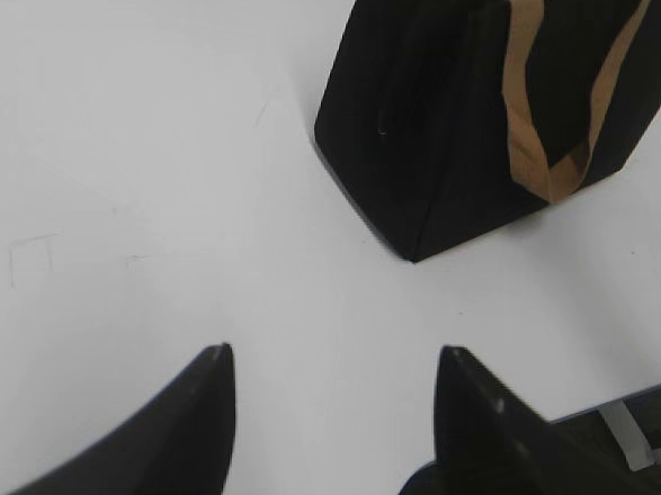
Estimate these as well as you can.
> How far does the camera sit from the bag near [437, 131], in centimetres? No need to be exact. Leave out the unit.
34
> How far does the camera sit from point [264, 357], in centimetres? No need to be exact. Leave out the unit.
37
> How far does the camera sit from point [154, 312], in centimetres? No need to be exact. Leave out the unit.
38
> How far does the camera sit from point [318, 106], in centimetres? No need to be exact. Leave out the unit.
53
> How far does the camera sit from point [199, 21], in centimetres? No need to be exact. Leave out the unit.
60
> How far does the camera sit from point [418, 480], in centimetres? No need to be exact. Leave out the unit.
33
